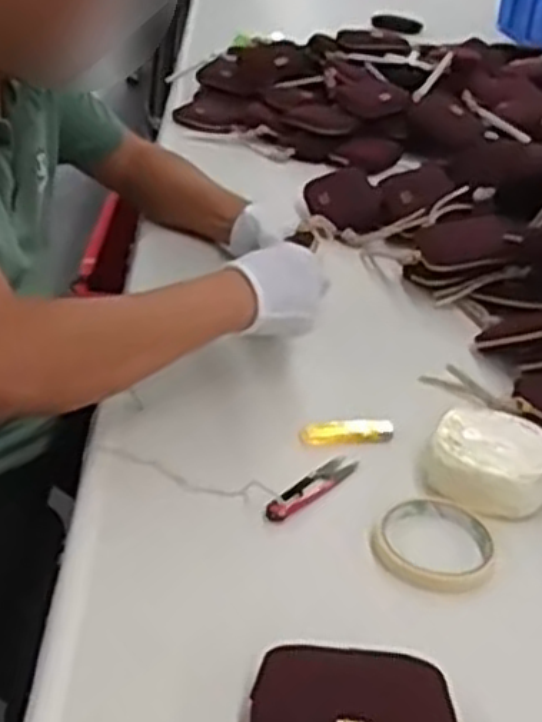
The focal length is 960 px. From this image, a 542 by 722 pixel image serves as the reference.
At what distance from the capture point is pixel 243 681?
0.599 metres

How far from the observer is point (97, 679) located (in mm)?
600

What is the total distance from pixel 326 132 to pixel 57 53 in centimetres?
41.2

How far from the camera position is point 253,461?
30.57 inches

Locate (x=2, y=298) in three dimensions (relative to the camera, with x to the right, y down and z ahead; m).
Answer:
(-0.199, -0.047, 0.706)

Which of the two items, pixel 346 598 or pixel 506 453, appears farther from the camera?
pixel 506 453

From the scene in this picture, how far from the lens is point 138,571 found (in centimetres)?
68.1

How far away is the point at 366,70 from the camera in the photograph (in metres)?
1.587

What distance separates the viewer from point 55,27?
1.309 m

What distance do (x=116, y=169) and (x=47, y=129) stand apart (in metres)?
0.134

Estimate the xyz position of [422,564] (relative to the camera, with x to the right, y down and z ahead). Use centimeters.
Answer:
(11.0, 14.7, 70.5)

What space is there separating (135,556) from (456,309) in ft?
1.720

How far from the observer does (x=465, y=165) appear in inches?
48.97

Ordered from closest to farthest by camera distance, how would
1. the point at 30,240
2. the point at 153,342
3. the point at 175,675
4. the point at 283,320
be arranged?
the point at 175,675, the point at 153,342, the point at 283,320, the point at 30,240

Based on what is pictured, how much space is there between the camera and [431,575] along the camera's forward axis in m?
0.698

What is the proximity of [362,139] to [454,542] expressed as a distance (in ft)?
2.834

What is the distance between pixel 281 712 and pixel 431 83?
1.195 m

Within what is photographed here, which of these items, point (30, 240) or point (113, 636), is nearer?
point (113, 636)

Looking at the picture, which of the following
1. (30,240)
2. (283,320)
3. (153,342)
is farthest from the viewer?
(30,240)

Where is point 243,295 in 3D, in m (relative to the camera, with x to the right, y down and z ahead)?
(-0.024, -0.057, 0.826)

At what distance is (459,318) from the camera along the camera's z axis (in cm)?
106.3

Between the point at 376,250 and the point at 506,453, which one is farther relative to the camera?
the point at 376,250

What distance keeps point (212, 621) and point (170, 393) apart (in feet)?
0.838
